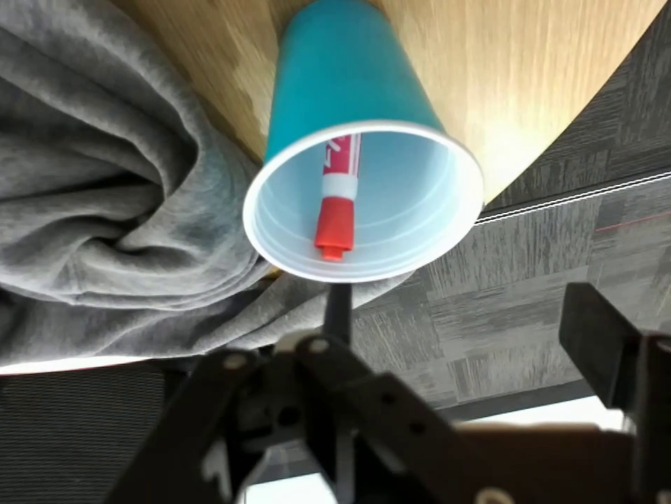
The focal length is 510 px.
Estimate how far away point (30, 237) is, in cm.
23.0
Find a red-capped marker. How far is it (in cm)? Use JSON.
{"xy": [335, 232], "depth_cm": 23.0}
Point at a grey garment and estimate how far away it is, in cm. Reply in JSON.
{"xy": [80, 179], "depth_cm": 23.5}
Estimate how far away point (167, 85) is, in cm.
21.0
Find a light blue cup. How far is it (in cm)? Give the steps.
Pixel: (347, 85)
Edge pixels: (270, 124), (481, 172)
Apparent size = √((481 − 270)² + (172 − 124)²) = 216 px
Actual size ≈ 8.2 cm
Depth = focal length × actual size / apparent size = 510 × 8.2 / 216 = 19.4 cm
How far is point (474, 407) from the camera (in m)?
3.069
